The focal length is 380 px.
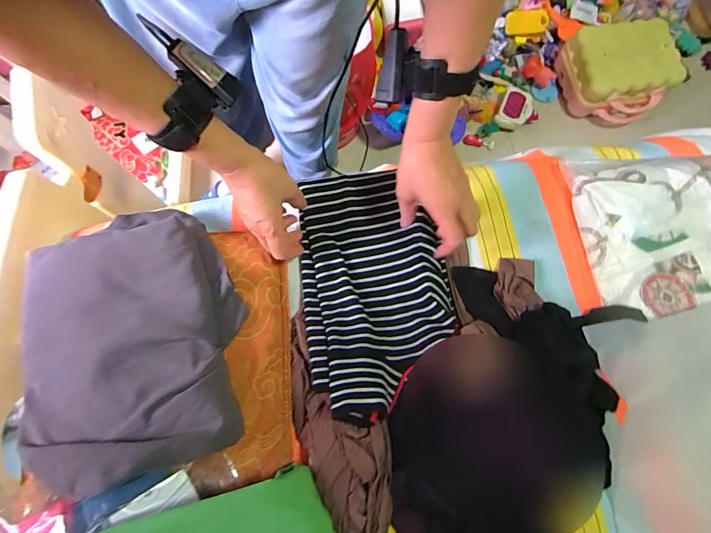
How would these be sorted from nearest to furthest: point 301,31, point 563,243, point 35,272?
point 35,272, point 301,31, point 563,243

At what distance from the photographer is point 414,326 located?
19.49 inches

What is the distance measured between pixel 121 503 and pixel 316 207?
39.4cm

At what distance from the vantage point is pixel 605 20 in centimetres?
123.2

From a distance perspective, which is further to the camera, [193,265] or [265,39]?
[265,39]

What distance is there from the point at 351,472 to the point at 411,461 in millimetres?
72

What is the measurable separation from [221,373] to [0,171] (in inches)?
46.79

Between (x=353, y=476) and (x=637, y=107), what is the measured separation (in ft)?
4.477

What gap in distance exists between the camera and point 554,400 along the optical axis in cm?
45.8

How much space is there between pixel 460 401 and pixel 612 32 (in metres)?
1.331

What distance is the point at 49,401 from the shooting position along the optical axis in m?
0.415

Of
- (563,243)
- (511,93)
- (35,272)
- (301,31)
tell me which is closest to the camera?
(35,272)

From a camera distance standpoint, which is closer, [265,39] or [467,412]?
[467,412]

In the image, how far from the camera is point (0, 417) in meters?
0.429

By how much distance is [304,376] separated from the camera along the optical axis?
0.482 m

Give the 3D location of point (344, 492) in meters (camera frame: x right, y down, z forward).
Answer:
(-0.012, 0.251, 0.425)

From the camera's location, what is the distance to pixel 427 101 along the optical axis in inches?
15.07

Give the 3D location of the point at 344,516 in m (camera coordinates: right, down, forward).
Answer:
(-0.012, 0.273, 0.421)

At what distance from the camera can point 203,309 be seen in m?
0.447

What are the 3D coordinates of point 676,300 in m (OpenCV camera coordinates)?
(0.448, 0.048, 0.536)

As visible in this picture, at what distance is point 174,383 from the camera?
0.415 m

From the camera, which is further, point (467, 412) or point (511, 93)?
point (511, 93)

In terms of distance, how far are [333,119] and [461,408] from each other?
519mm
